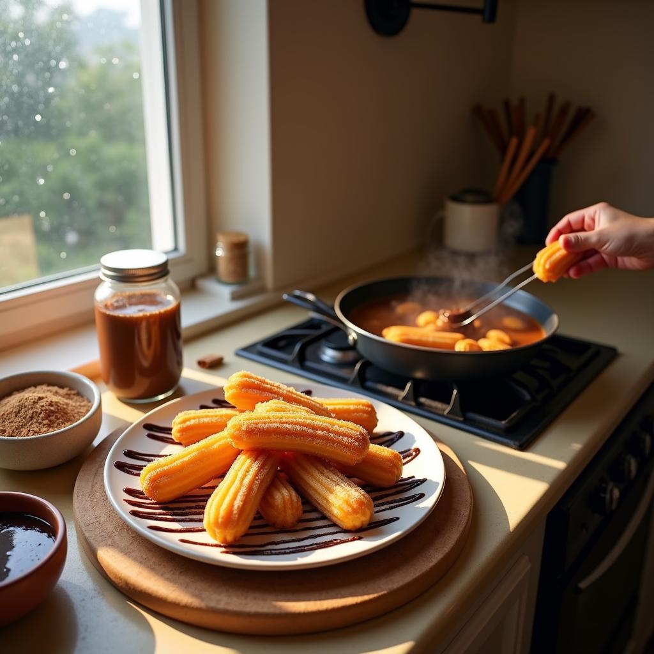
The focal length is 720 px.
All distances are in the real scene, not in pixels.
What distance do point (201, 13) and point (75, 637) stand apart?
47.5 inches

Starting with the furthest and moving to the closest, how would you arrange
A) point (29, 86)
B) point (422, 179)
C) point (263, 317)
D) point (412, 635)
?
1. point (422, 179)
2. point (263, 317)
3. point (29, 86)
4. point (412, 635)

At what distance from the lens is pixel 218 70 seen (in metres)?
1.47

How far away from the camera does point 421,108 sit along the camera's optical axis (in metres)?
1.84

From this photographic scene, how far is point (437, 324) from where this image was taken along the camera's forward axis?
127 cm

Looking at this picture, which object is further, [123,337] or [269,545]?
[123,337]

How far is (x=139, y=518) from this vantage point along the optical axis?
0.79 metres

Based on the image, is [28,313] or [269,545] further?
[28,313]

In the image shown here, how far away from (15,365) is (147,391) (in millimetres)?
278

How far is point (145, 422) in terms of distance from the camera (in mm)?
977

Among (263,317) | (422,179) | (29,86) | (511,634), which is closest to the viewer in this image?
(511,634)

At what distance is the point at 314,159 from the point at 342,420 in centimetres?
81

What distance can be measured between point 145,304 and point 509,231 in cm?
126

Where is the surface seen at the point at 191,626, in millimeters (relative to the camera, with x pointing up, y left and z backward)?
(-293, 133, -705)

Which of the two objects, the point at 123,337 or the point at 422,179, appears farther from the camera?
the point at 422,179

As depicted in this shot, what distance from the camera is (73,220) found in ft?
4.67

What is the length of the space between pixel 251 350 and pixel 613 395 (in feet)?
2.04

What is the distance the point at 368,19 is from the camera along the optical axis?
1.57 metres

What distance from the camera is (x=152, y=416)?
99 centimetres

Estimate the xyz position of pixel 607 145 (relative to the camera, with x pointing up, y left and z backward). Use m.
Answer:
(0.50, -0.78, -2.00)

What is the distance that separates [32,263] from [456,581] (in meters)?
0.98

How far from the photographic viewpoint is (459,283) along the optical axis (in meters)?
1.39

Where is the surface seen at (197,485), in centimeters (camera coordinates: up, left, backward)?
(-18, 15, -83)
